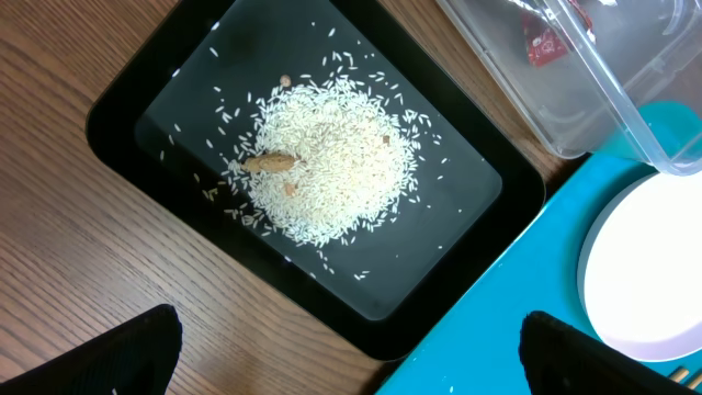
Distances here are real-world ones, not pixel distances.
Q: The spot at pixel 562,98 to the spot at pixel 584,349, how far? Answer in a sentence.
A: From the spot at pixel 562,98 to the spot at pixel 584,349 it is 23 centimeters.
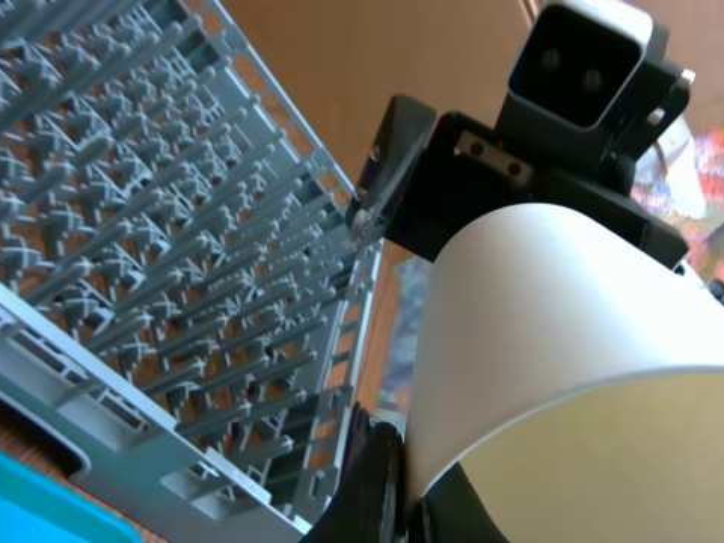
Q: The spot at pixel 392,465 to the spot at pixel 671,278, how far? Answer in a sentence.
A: From the spot at pixel 392,465 to the spot at pixel 671,278 it is 6 centimeters.
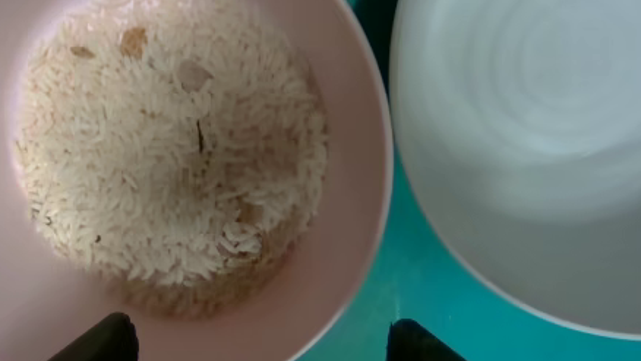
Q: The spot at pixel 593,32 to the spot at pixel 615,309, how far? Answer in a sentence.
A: From the spot at pixel 593,32 to the spot at pixel 615,309 it is 7 centimeters.
